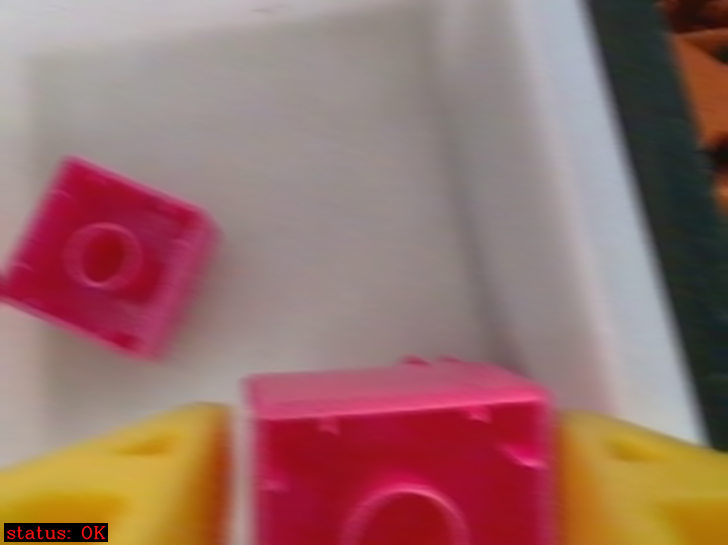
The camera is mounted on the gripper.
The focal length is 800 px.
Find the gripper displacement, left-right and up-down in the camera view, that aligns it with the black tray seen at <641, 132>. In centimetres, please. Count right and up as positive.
3.5, 2.6
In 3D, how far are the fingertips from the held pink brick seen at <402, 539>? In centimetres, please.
1.1
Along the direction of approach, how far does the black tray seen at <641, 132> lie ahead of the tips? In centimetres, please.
3.4
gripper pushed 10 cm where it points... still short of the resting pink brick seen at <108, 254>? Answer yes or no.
No
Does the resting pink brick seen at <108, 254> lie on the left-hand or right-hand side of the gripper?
left
